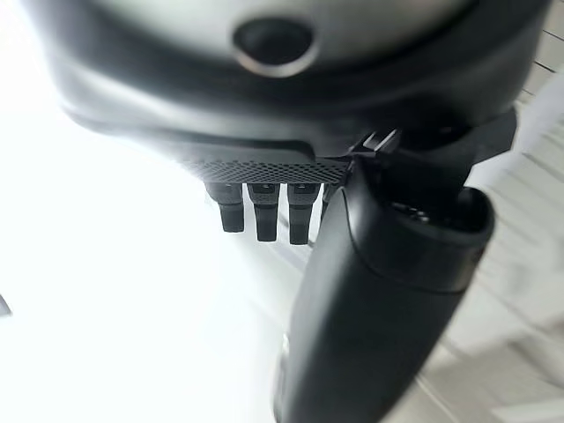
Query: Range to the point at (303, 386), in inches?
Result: Approx. 3.1 in
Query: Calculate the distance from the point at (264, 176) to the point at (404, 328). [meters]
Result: Approx. 0.057 m
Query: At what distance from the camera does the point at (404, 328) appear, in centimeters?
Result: Approx. 6.2 cm
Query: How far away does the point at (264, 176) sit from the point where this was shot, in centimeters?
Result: Approx. 8.5 cm
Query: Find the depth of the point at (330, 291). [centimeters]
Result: Approx. 6.4 cm
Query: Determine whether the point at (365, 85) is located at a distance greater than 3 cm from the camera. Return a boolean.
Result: True
